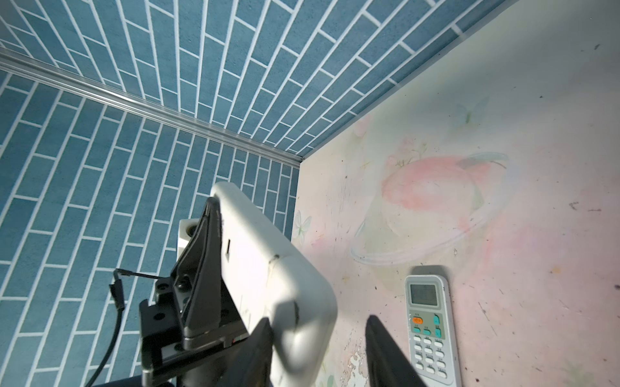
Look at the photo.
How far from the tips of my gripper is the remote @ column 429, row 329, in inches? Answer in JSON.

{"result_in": 9.2}

